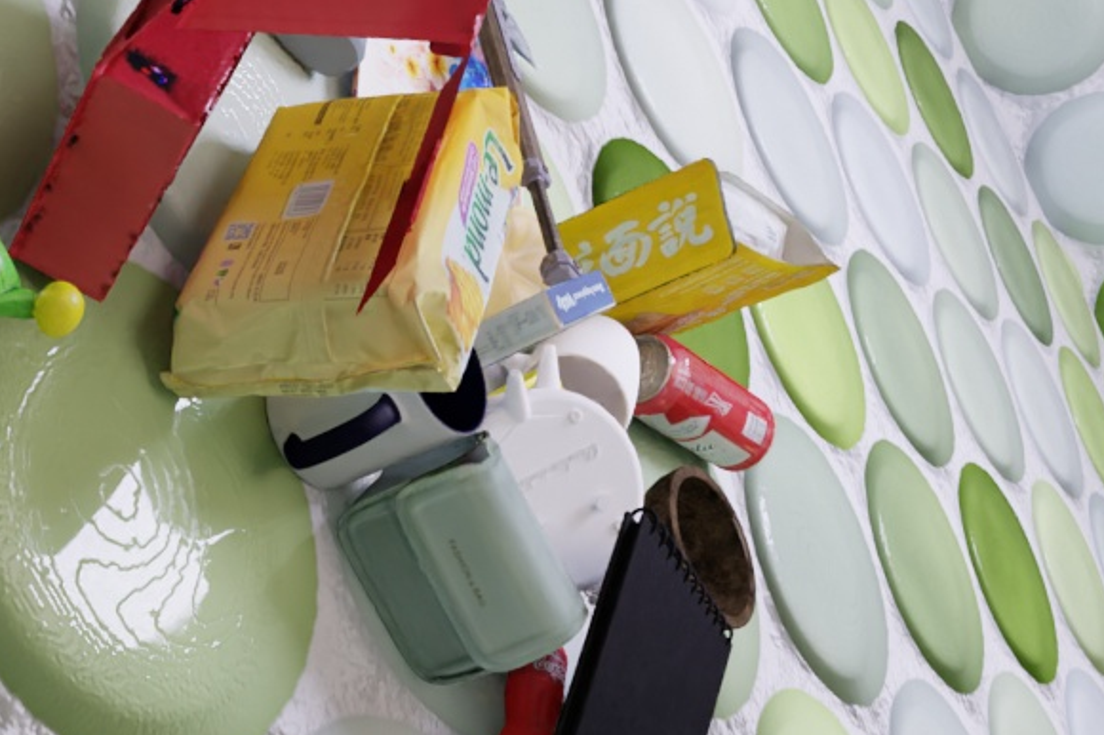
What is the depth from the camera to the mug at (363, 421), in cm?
96.0
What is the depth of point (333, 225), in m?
0.92
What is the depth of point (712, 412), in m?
1.34
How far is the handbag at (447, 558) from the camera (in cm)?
97.7
